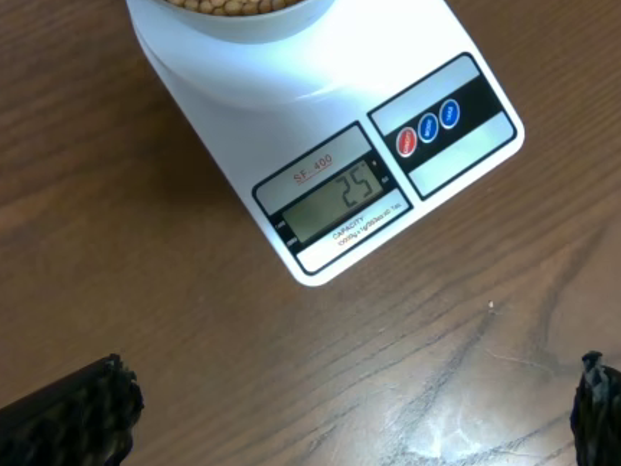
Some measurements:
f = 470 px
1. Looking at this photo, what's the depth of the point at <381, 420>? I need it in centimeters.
About 25.4 centimeters
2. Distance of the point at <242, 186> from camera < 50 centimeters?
Yes
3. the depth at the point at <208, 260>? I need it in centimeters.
About 26.4 centimeters
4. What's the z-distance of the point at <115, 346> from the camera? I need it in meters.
About 0.263 meters
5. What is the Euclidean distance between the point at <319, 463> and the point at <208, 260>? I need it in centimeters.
About 12.5 centimeters
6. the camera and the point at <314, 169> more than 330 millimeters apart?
No
